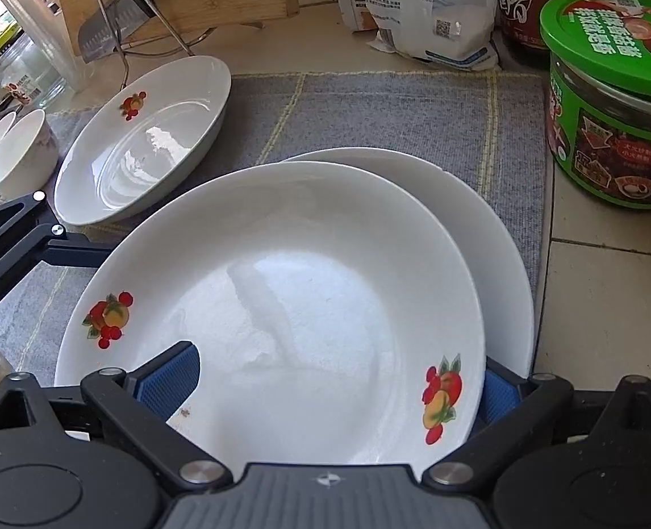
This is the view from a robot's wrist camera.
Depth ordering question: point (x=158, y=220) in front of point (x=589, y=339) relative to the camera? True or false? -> False
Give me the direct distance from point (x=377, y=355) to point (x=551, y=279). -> ~9.1 cm
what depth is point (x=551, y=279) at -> ~17.5 cm
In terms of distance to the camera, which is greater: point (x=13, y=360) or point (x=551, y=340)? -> Point (x=13, y=360)
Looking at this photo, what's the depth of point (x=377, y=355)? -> ~15.5 cm
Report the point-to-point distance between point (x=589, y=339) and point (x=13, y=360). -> ~39.3 cm
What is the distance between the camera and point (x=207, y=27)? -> ~31.5 cm
